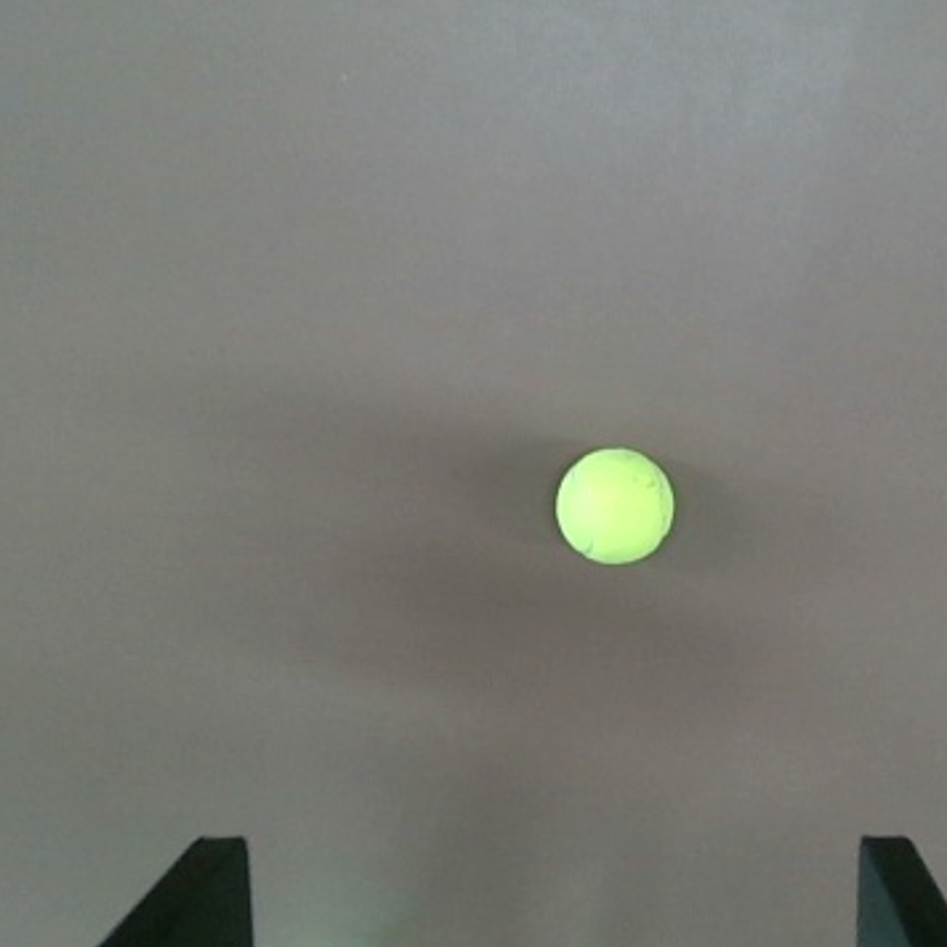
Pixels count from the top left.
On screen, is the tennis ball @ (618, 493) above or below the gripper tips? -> The tennis ball @ (618, 493) appears above the gripper tips in the picture.
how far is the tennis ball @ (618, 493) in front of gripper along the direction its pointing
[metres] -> It's 0.409 m.
